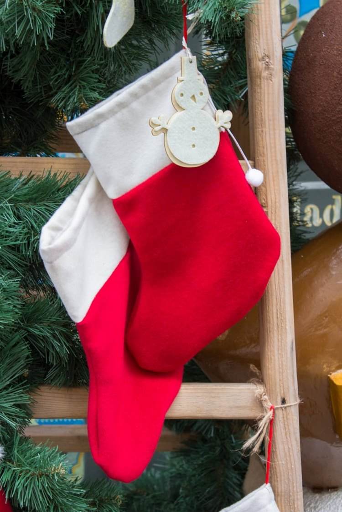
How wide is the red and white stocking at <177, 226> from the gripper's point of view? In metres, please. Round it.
0.17 meters
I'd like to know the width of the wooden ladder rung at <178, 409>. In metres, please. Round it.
0.05 meters
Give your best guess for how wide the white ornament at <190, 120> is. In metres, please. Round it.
0.10 meters
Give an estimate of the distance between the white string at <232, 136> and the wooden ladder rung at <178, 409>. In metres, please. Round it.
0.38 meters
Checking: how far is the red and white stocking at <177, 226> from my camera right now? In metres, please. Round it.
1.02 meters
